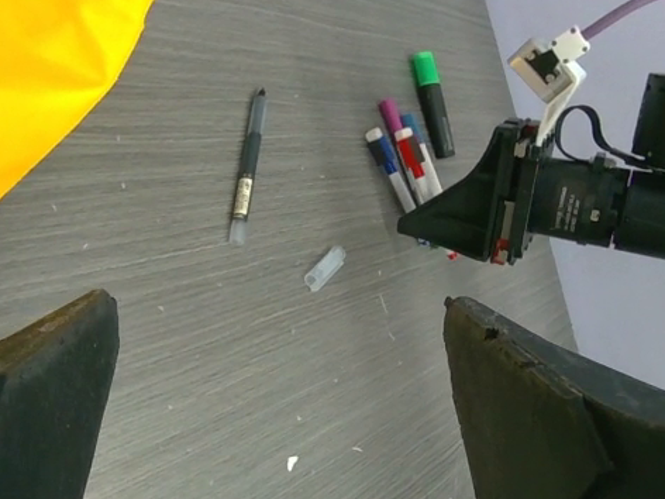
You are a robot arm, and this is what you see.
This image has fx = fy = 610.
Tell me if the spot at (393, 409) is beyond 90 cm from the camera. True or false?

false

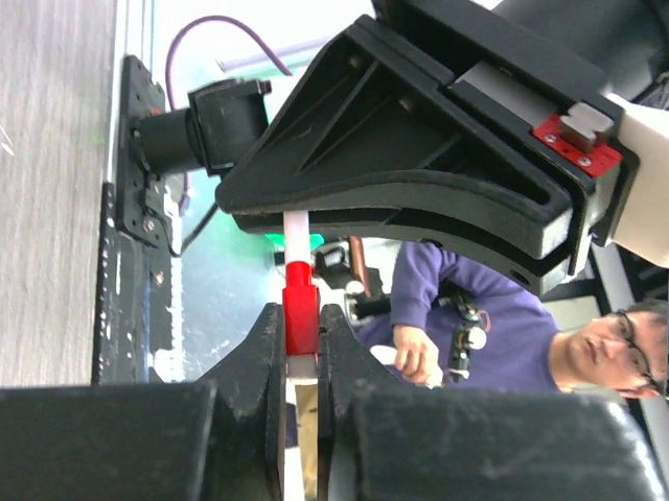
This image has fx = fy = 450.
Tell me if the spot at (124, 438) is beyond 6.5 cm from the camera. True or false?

false

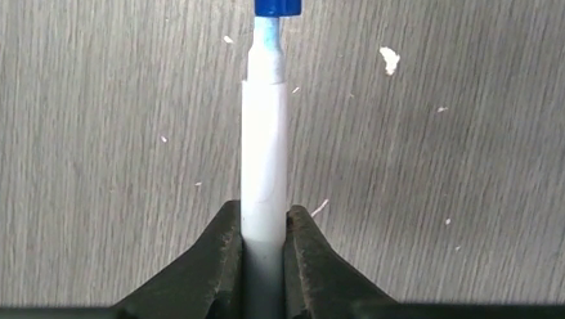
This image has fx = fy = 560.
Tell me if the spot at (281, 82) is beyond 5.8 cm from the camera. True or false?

true

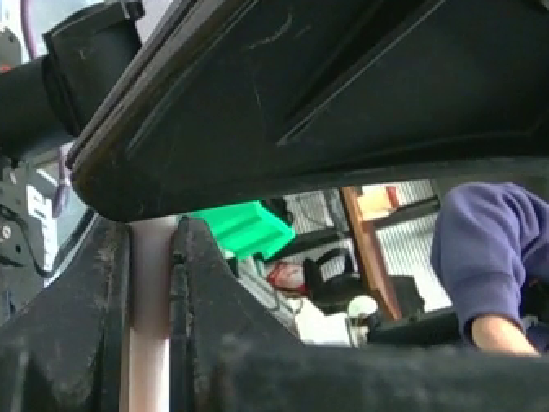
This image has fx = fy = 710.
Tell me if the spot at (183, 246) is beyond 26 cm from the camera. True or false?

false

